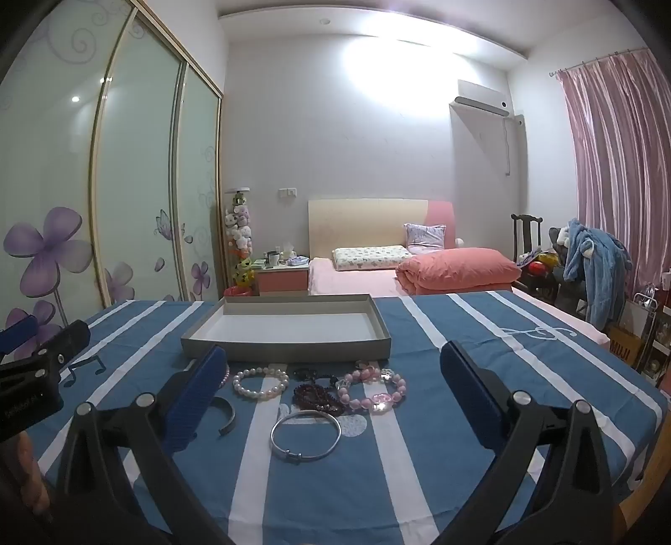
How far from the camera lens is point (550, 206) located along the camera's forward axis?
203.7cm

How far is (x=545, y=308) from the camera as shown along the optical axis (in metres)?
0.48

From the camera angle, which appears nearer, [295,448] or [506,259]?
[295,448]

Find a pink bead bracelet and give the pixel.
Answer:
(373,390)

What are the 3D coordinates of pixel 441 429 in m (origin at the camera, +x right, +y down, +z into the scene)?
(0.112, 0.164, 0.217)

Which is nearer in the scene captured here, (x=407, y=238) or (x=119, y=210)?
(x=119, y=210)

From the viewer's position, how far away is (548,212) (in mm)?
2073

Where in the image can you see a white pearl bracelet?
(261, 382)

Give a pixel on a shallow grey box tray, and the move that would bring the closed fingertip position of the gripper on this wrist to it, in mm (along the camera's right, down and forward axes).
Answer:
(285,346), offset (-69, 66, 218)

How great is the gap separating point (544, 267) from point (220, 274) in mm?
3088

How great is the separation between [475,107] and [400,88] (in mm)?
917

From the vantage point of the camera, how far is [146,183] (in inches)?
45.58

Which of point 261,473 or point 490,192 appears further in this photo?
point 490,192

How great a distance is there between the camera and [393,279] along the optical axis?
5.957 feet

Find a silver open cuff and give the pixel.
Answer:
(227, 413)

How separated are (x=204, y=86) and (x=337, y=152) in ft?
4.78

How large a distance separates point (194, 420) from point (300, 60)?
306.6 cm

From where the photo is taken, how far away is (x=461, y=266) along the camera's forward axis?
132.5cm

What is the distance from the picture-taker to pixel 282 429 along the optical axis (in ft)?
0.77

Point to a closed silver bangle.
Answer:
[305, 436]

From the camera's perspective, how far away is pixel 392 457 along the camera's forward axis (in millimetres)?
192

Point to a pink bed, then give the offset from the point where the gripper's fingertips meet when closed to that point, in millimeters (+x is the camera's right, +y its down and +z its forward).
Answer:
[420, 268], offset (466, -62, 1231)

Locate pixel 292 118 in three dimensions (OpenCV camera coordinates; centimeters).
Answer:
(-41.6, -153.0, 220.1)
